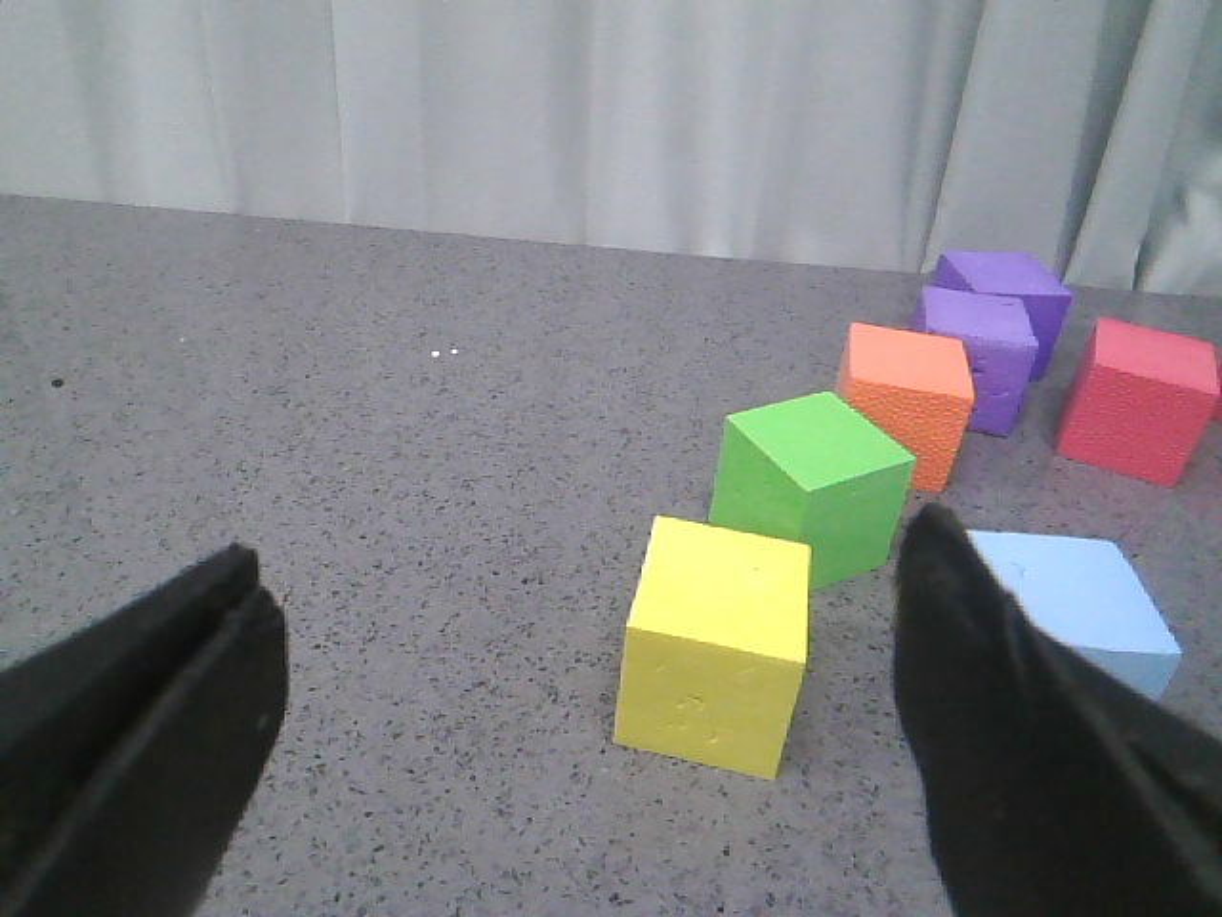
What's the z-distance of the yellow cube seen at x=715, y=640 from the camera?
12.1 in
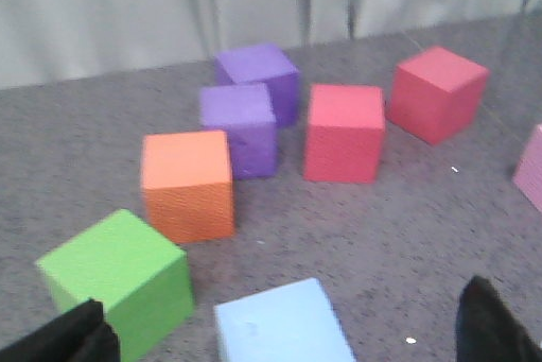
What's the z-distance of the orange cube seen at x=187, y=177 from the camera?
14.0 in
